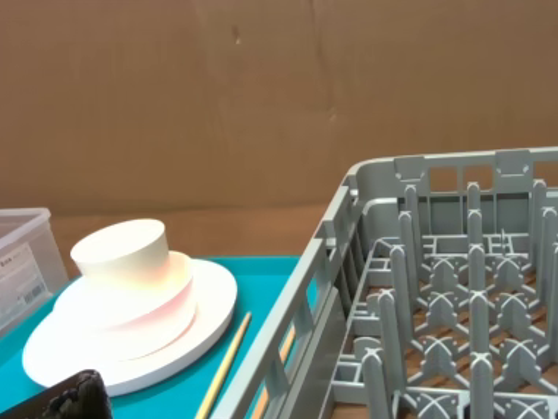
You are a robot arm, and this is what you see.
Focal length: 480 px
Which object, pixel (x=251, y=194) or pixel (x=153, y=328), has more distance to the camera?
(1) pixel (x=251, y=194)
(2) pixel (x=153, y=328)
1
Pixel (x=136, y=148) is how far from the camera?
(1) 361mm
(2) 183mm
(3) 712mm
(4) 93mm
3
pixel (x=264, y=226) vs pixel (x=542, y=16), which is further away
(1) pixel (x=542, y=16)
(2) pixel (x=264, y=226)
2
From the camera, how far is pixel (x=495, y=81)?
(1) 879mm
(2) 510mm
2
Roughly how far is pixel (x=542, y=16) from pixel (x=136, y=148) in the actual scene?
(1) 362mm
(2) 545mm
2
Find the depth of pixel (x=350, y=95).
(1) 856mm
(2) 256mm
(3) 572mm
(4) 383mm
3
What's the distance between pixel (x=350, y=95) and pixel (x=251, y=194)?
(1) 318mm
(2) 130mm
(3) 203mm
3
